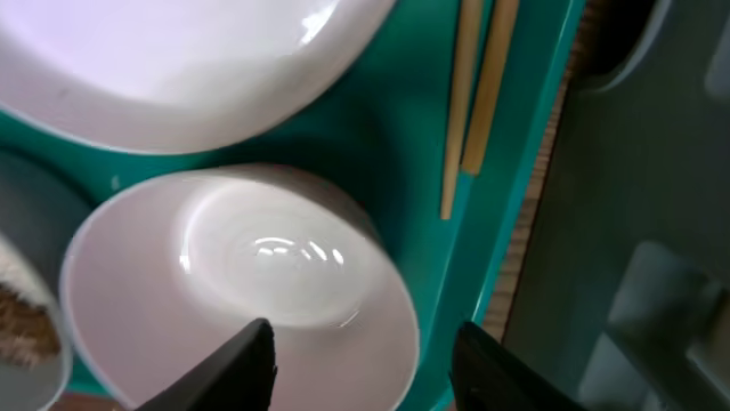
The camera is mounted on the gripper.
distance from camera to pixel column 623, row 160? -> 101 millimeters
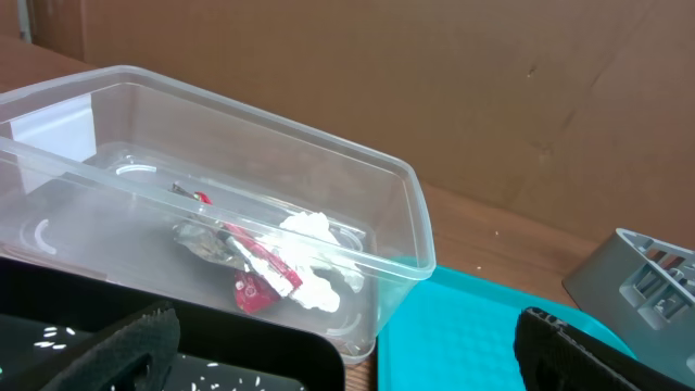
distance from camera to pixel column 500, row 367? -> 319 millimeters
